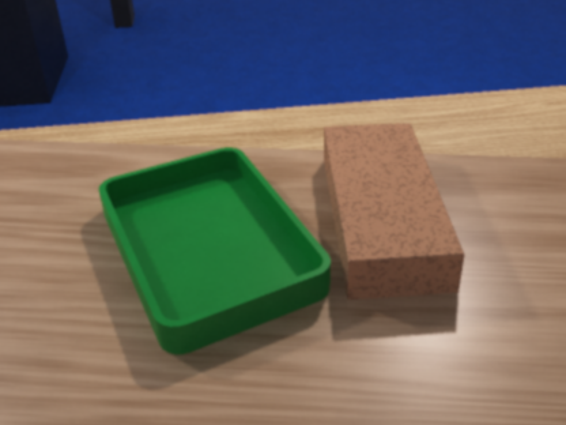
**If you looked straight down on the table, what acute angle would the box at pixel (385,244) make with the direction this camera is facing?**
1 deg

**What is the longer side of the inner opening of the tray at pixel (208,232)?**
18.4 centimetres

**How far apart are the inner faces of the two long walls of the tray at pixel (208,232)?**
12.0 centimetres

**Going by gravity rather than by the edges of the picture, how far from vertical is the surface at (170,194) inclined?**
90 deg

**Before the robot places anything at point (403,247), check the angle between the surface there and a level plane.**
0 deg

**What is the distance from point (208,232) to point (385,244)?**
15.4 centimetres

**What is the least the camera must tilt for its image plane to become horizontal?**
53 deg

